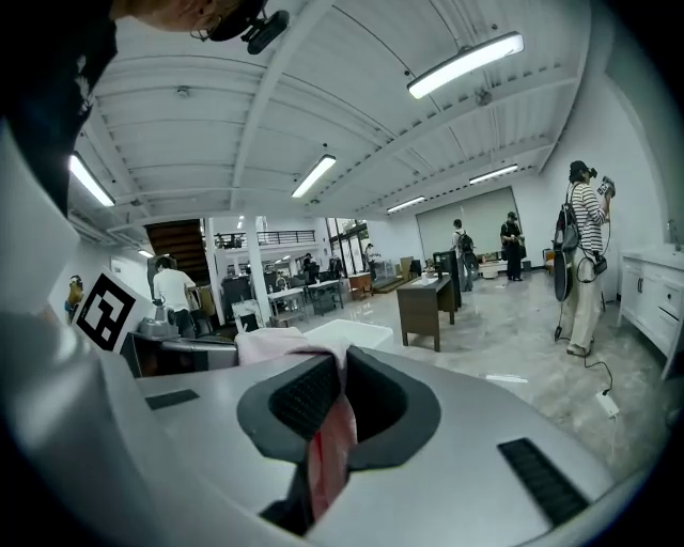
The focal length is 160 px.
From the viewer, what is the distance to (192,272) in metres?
3.19

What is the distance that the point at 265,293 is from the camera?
11.171 feet

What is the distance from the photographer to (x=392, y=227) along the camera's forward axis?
509.2 cm

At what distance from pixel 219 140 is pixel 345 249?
4.24 metres

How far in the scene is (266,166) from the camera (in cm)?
224.1

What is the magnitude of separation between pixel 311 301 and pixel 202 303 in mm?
2548

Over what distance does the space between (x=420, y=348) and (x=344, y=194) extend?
12.366ft

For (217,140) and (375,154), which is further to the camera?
(375,154)

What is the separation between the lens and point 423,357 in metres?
1.51

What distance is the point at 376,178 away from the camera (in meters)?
3.37

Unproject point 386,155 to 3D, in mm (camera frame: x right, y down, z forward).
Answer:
(682, -1789, 2231)

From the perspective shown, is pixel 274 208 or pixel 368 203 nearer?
pixel 274 208

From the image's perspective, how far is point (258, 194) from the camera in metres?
3.06

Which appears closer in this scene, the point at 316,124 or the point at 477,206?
the point at 316,124

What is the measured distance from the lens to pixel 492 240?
3.60m

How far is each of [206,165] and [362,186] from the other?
317.5 cm

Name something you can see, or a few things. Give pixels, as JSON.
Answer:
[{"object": "cloth", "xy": [331, 427]}]

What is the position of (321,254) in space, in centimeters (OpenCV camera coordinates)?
(-71.9, -43.8, 522.9)
